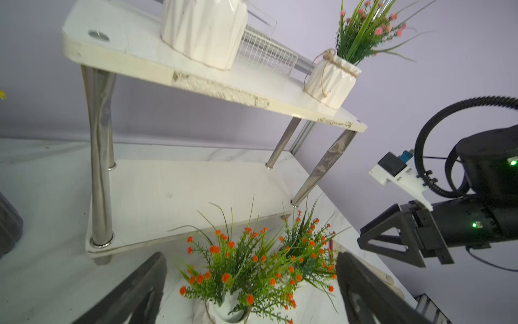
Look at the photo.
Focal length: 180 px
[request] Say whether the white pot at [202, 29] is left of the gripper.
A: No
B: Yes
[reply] B: Yes
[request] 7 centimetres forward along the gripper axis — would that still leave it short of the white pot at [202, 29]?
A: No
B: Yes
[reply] B: Yes
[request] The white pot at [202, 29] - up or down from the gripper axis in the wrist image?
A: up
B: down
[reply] A: up
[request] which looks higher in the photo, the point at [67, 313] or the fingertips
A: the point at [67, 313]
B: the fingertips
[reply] B: the fingertips
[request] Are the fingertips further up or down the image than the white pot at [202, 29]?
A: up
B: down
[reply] B: down
